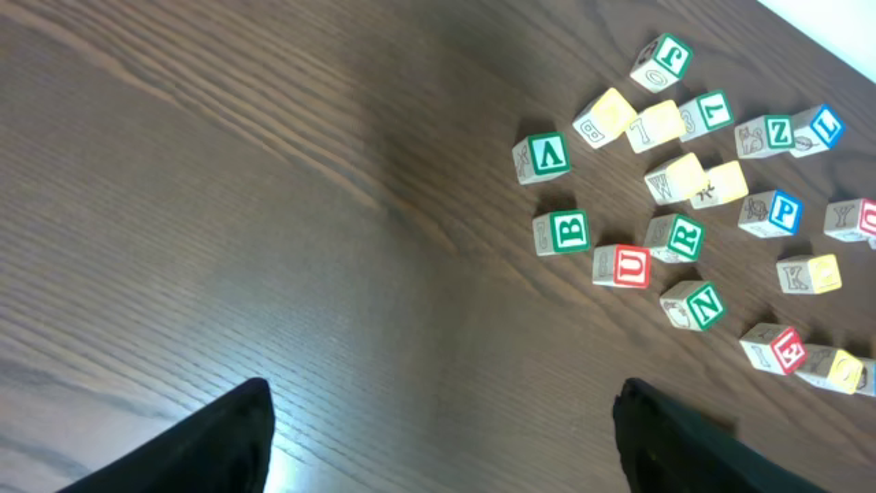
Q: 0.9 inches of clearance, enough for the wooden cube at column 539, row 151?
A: no
